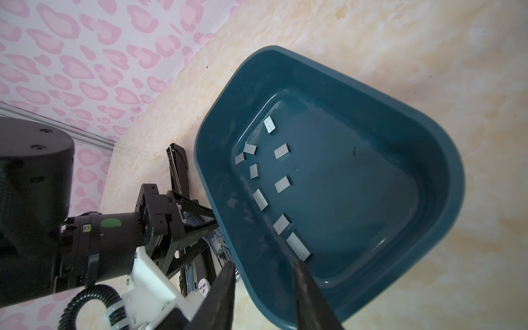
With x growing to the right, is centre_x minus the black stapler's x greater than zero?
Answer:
yes
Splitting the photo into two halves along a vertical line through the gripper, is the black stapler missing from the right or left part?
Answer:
right
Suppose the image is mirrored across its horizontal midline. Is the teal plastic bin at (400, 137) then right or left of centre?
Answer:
right
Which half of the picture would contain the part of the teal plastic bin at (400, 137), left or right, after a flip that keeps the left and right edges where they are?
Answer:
right
